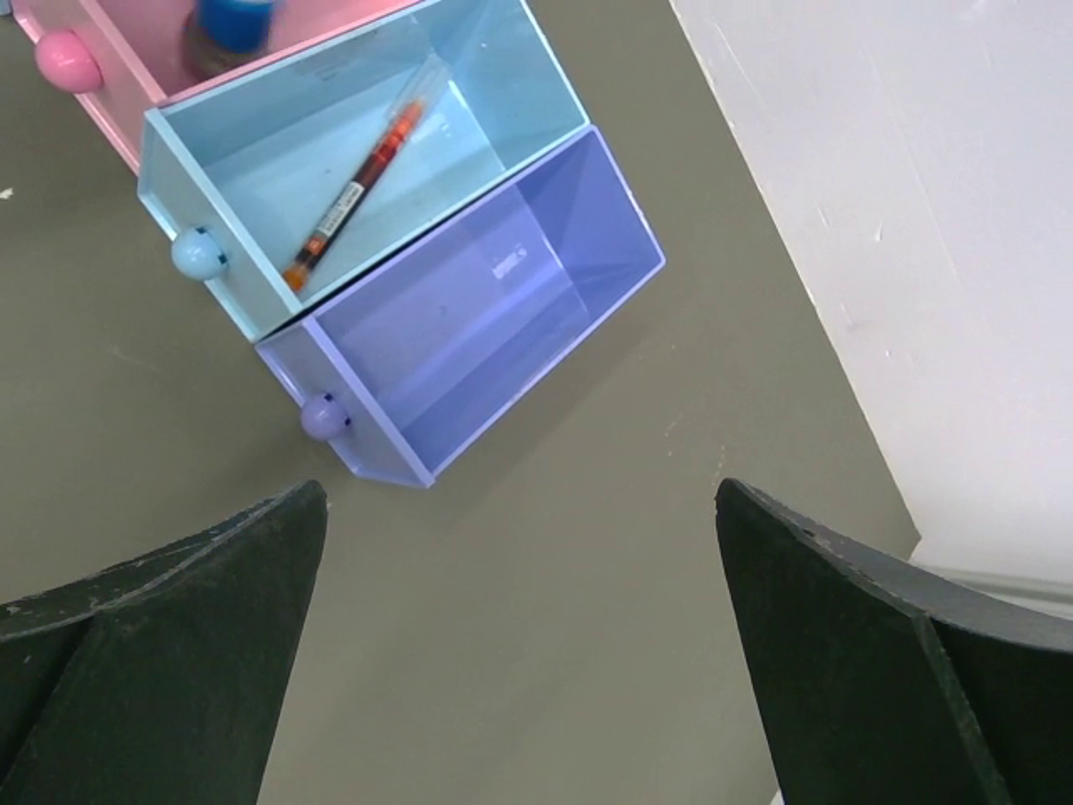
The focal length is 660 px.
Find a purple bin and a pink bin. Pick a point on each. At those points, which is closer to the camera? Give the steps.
Purple bin: at (404, 368), depth: about 31.5 cm
Pink bin: at (109, 51), depth: about 20.3 cm
Compare the depths: 20.3 < 31.5
Closer: pink bin
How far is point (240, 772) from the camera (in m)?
0.105
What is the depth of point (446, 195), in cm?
33.4
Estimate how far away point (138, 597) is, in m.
0.082
